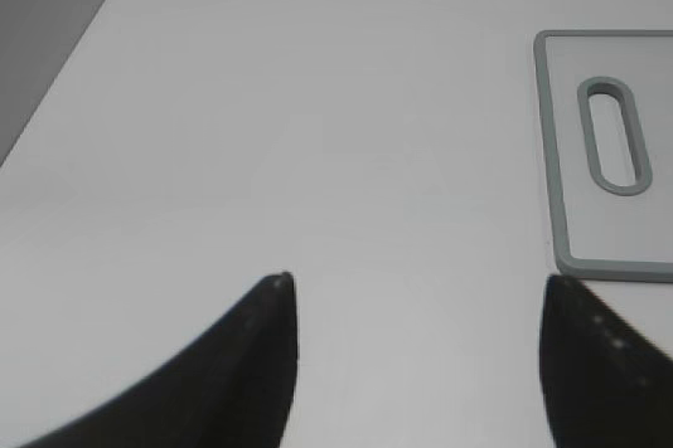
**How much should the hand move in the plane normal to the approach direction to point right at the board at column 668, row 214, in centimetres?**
16.0 centimetres right, 9.8 centimetres down

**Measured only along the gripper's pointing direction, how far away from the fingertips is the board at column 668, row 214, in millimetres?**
approx. 250 millimetres

